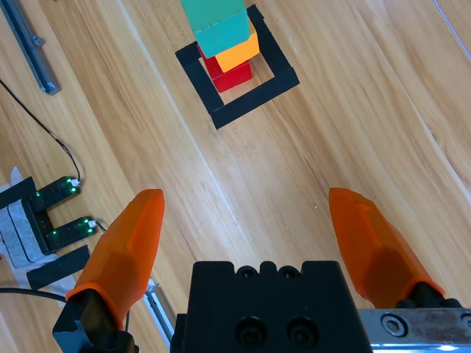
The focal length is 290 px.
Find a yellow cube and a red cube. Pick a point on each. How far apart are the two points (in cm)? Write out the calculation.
Yellow cube: pixel (231, 58), depth ≈ 25.1 cm
Red cube: pixel (239, 75), depth ≈ 29.6 cm
Gap across the image ≈ 0.8 cm
Depth gap = 29.6 - 25.1 = 4.5 cm
Distance = √(gap across the image² + depth gap²) = √(0.8² + 4.5²) = 4.6 cm
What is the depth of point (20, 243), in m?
0.33
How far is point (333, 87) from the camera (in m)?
0.30
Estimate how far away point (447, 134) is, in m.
0.29
